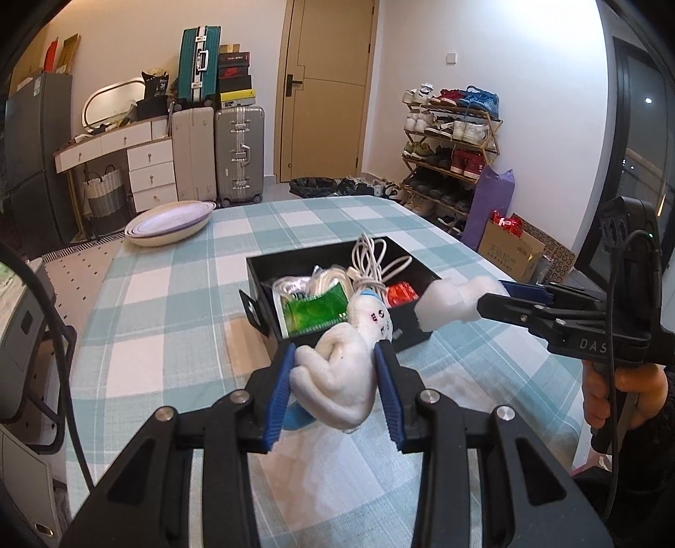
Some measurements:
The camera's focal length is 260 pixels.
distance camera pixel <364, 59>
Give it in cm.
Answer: Around 184.7 cm.
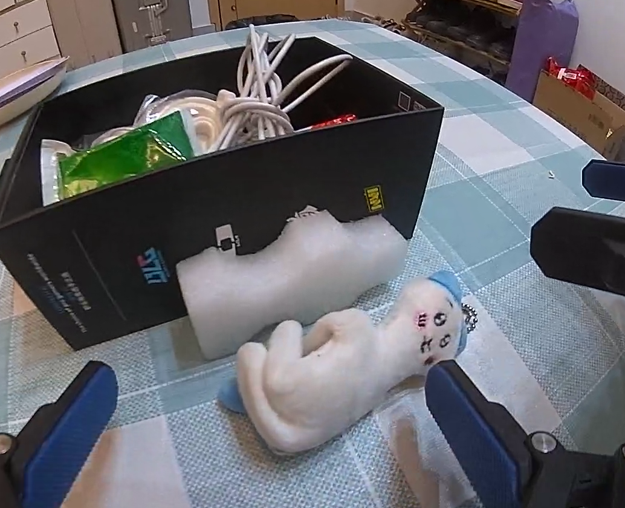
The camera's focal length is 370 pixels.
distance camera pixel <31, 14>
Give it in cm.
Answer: Around 105.3 cm.
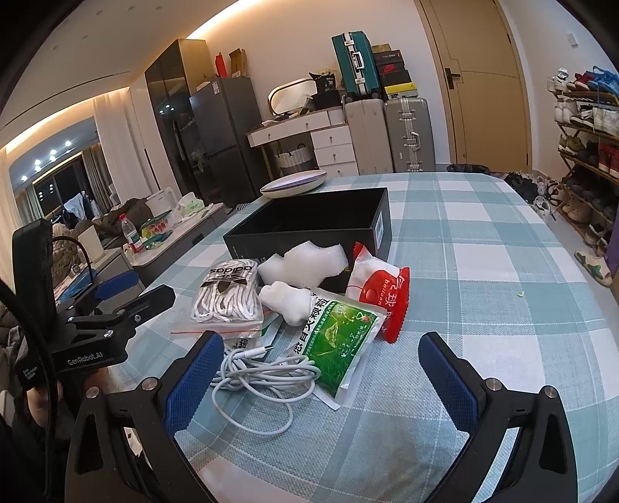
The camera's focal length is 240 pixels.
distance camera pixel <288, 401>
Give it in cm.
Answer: Around 13.8 cm.
